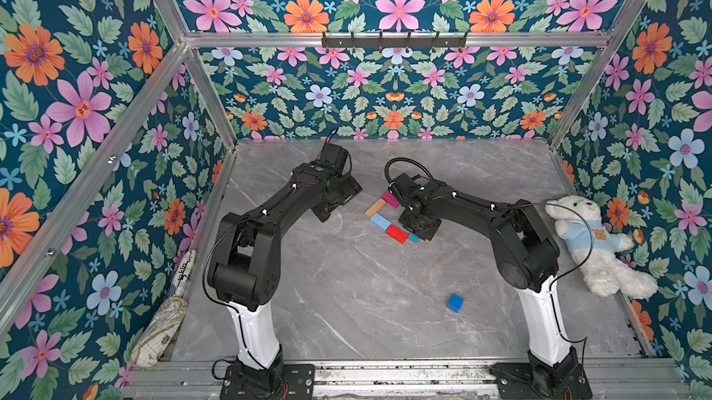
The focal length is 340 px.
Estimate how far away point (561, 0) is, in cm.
87.8
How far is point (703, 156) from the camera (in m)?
0.71
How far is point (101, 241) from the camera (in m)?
0.71
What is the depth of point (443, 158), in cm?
117.7
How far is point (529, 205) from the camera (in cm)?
58.2
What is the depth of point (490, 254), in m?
0.59
